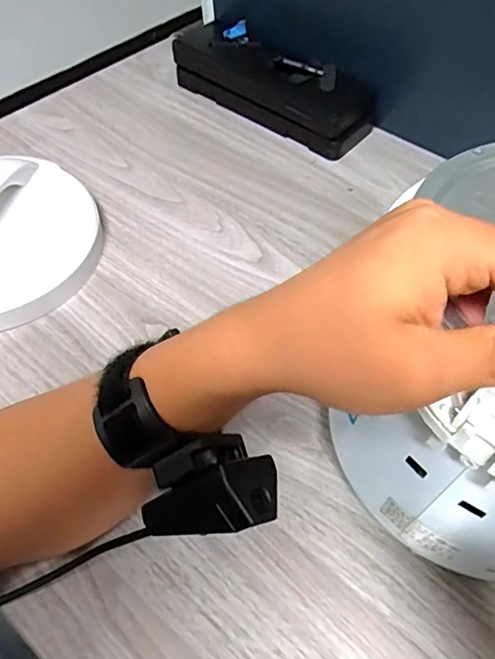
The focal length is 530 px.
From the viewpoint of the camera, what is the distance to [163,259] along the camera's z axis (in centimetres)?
48.9

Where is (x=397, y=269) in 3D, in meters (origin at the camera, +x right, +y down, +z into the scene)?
(0.047, -0.019, 0.166)

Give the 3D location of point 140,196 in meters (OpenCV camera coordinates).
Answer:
(-0.109, -0.137, 0.538)

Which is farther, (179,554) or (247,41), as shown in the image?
(247,41)

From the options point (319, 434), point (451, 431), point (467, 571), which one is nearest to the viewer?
point (451, 431)

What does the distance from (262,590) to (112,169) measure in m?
0.438

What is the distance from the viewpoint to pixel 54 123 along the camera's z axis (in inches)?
23.58

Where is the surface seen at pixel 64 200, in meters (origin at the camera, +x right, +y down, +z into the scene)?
(-0.183, -0.129, 0.525)

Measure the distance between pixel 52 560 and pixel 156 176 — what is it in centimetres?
37.9

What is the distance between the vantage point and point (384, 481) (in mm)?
298

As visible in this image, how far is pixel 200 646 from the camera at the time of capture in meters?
0.311

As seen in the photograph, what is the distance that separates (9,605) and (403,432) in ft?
0.851

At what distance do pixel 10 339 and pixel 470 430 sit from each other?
0.366 meters

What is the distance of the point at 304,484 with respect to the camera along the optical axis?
0.368 metres

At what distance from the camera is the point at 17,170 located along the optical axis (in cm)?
48.4

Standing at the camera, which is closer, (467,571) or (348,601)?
(467,571)

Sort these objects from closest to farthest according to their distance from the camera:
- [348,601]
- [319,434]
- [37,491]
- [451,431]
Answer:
[451,431]
[37,491]
[348,601]
[319,434]

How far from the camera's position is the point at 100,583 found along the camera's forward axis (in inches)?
12.93

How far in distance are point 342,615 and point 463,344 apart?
0.229 meters

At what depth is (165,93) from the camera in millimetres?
645

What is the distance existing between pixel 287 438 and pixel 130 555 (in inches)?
5.26

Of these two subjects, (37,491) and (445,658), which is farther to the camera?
(445,658)

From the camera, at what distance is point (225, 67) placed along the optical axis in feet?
2.032
